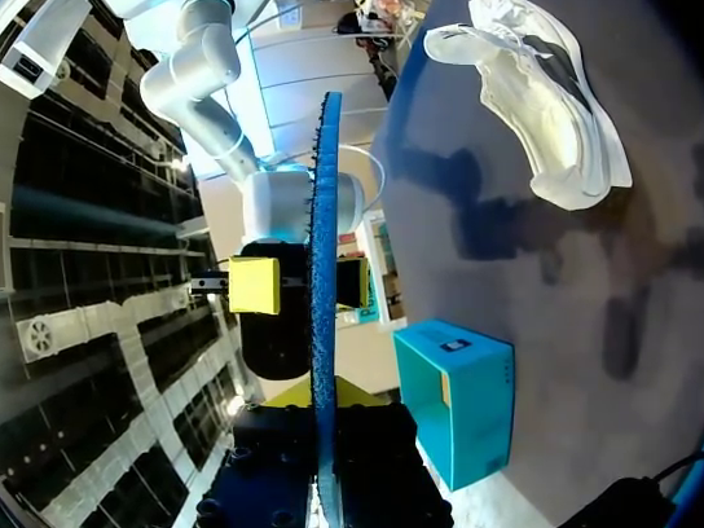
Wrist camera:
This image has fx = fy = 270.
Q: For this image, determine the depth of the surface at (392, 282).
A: The depth is 1905 millimeters.
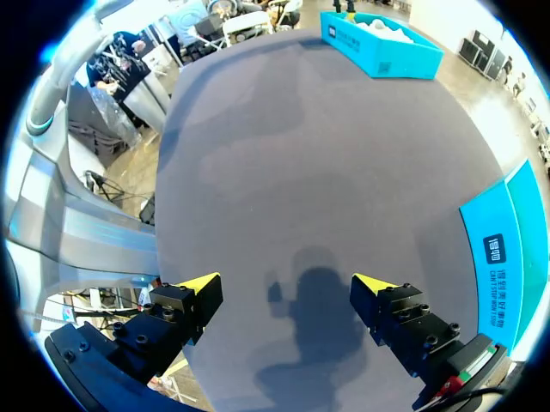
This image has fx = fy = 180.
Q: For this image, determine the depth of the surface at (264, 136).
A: The depth is 353 millimeters.
